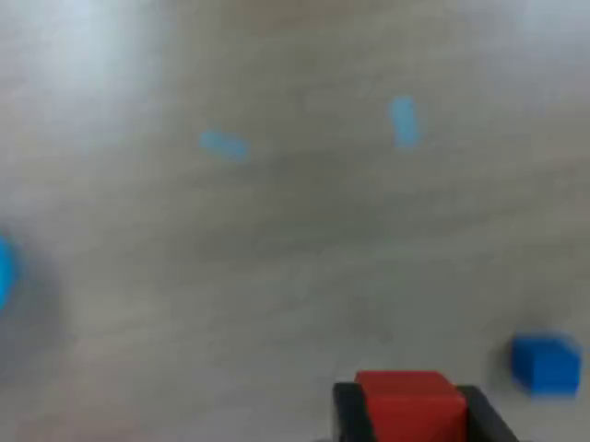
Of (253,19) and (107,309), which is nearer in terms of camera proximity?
(253,19)

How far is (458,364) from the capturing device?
32.0 centimetres

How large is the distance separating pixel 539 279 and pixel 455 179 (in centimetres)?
7.5

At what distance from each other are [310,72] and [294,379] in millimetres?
167

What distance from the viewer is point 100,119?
0.28 meters

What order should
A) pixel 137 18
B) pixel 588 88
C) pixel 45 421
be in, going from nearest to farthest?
pixel 137 18, pixel 588 88, pixel 45 421

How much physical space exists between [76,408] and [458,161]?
0.25 meters

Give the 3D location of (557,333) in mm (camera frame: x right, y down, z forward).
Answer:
(147, 62, 318)

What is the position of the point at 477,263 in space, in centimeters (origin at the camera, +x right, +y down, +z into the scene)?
(10.0, 2.2, 30.7)

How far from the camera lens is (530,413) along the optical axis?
1.081ft

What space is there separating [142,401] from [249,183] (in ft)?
0.45

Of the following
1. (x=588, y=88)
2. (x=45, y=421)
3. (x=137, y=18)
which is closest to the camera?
(x=137, y=18)

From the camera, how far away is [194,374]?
1.025 ft

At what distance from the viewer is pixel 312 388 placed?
1.045ft

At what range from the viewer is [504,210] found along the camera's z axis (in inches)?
11.84

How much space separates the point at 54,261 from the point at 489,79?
0.787 ft

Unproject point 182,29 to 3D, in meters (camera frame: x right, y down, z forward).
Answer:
(-0.053, -0.092, 0.271)

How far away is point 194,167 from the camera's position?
28.6cm

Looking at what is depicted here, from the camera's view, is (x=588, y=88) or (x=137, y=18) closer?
(x=137, y=18)

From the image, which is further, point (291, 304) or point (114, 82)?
point (291, 304)

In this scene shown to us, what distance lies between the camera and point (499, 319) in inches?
12.39

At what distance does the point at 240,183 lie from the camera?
0.951ft

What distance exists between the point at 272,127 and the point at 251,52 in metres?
0.04
